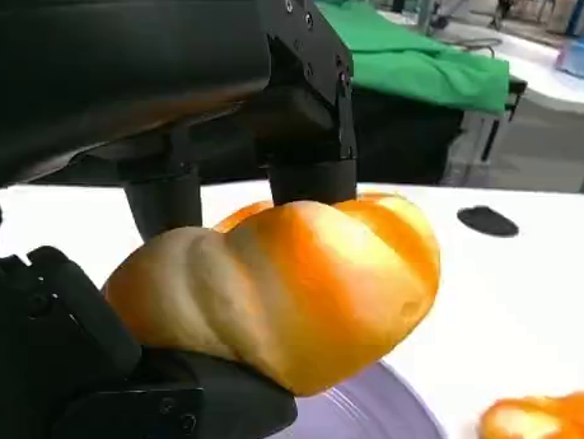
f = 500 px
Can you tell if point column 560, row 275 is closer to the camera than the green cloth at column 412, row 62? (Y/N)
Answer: Y
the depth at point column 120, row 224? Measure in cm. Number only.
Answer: 39.8
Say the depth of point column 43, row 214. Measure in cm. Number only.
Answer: 39.3
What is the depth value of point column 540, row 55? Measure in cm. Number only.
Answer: 118.2
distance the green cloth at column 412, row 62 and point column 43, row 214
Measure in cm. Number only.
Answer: 51.4
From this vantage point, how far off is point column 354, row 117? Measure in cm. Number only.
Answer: 69.7
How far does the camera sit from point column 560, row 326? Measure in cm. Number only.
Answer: 35.3
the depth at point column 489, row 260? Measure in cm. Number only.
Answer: 42.4
